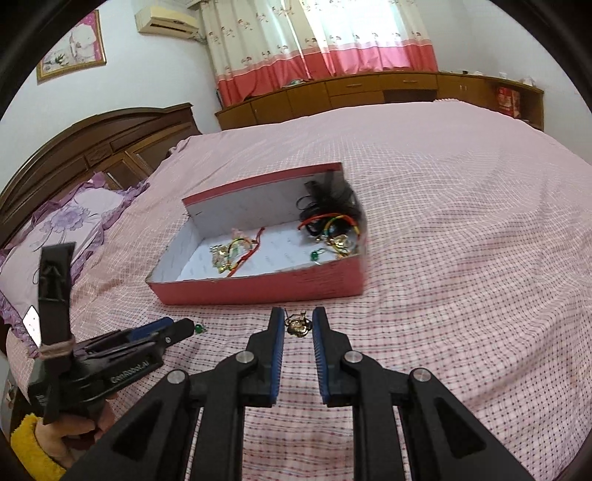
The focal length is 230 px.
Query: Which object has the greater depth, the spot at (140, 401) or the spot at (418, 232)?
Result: The spot at (418, 232).
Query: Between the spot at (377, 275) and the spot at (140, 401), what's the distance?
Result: 21.2 cm.
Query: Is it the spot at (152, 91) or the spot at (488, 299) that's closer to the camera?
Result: The spot at (488, 299).
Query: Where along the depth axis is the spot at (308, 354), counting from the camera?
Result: 17.3 cm.
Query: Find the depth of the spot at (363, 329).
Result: 17.6 cm.
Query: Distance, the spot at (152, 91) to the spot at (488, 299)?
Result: 194.7 cm.
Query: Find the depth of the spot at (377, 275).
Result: 21.5 cm.
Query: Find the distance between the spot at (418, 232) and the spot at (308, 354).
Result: 18.0 cm.
